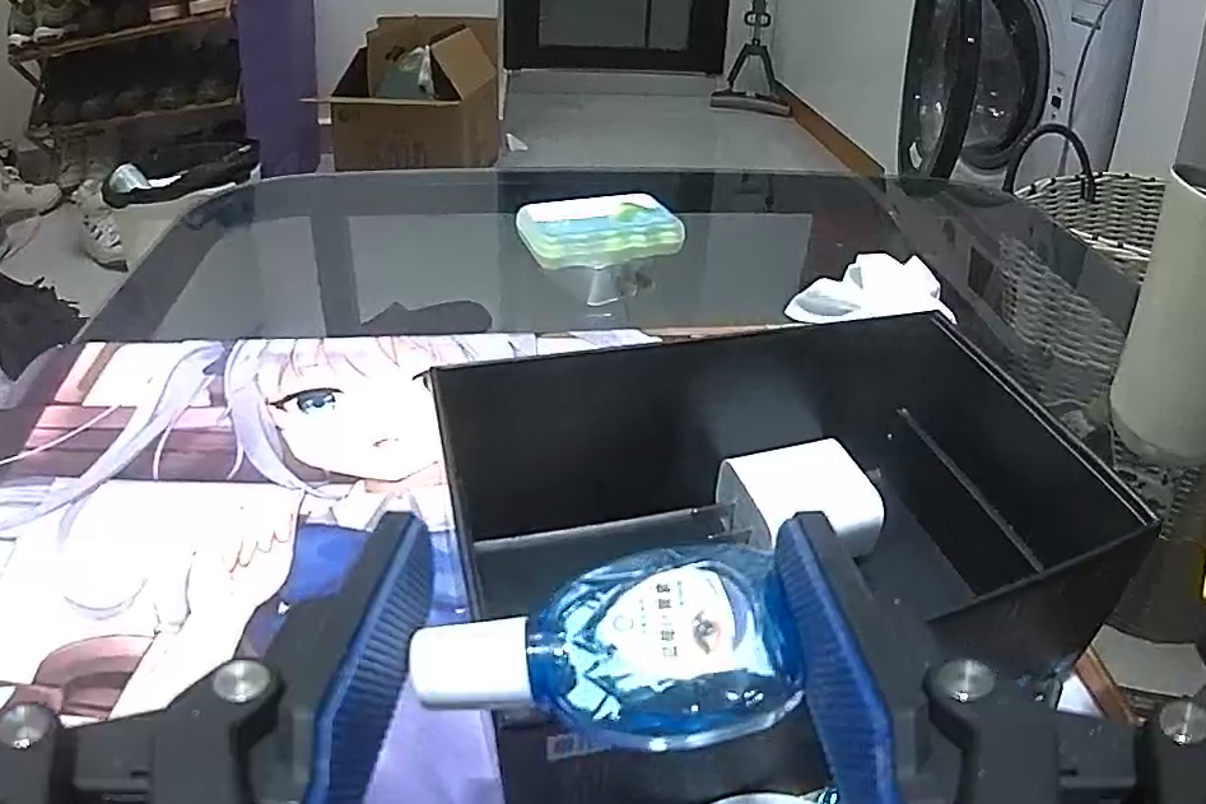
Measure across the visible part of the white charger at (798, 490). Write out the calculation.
Real size ≈ 5.6 cm
Opposite edges: (718, 478), (883, 503)
Size in the image = √((883 - 718)² + (503 - 478)²) = 167 px
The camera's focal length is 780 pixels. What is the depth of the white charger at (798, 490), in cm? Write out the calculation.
Distance = focal length · real size / size in the image = 780 · 5.6 / 167 = 26.2 cm
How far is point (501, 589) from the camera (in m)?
0.24
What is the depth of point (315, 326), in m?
0.38
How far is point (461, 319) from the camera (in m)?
0.39
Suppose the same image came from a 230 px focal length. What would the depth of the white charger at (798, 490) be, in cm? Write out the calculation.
Distance = focal length · real size / size in the image = 230 · 5.6 / 167 = 7.7 cm
